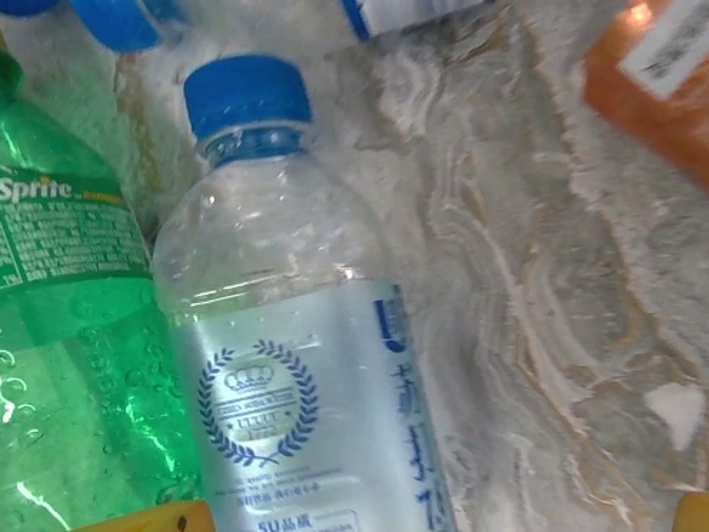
Operator: If the gripper moved sideways into the green Sprite bottle seen at <53, 325>, which side of the gripper, right or left, would trail behind the contact, as the camera sees it?
Robot: right
Operator: Filling the blank in 'the crest label seen at <302, 398> is to the ___ of the green Sprite bottle seen at <53, 325>', which word makes it true, left or right?
Robot: right
